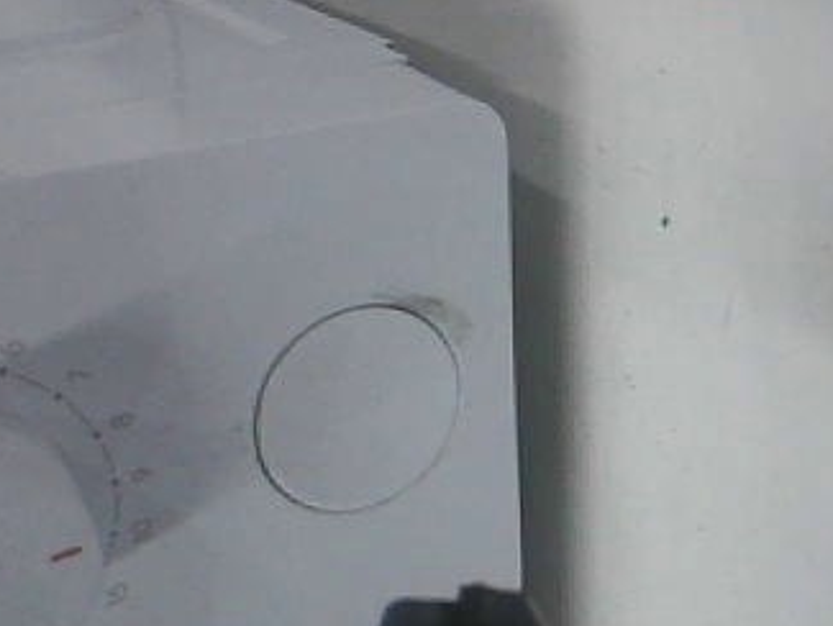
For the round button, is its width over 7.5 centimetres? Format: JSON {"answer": false}
